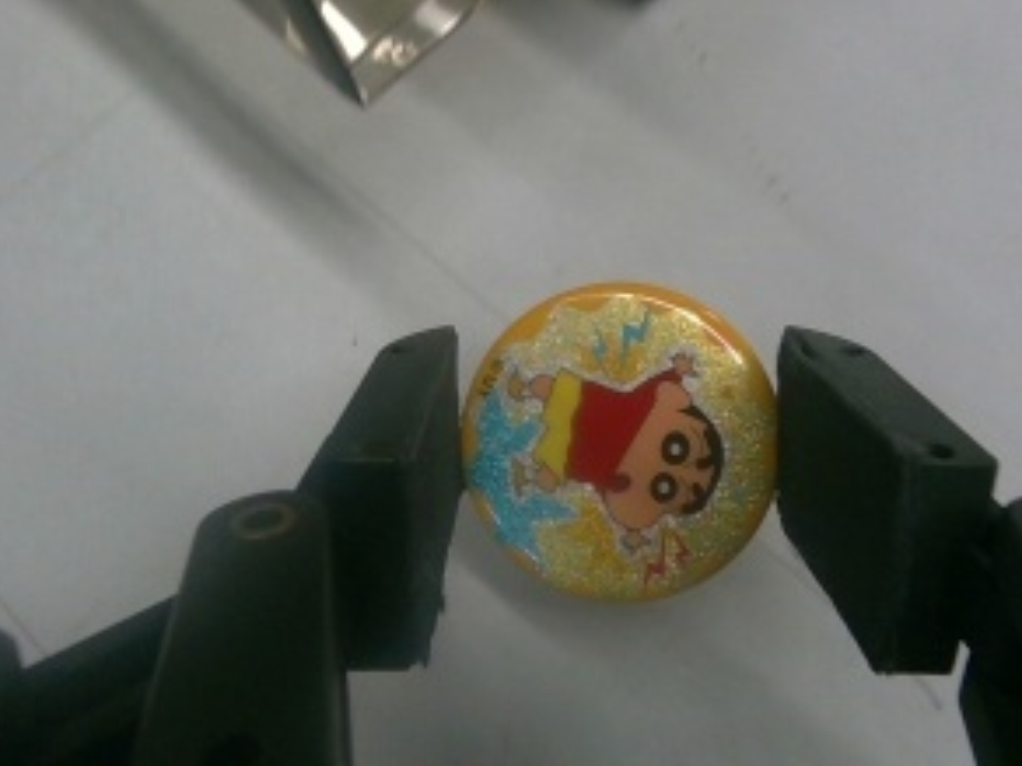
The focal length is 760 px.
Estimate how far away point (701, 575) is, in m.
0.090
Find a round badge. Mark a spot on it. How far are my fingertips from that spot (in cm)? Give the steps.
Where the fingertips would meet: pixel (611, 390), depth ≈ 11.2 cm
Round badge: pixel (617, 428), depth ≈ 8.8 cm
Ahead = object depth - fingertip depth = 8.8 - 11.2 = -2.4 cm
Right of the fingertips ≈ -0.1 cm
Down from the fingertips ≈ 0.3 cm
Distance = sqrt(ahead^2 + right^2 + down^2) = sqrt((-2.4)^2 + (-0.1)^2 + 0.3^2) = 2.4 cm
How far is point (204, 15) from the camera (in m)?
0.161
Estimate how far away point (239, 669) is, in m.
0.050
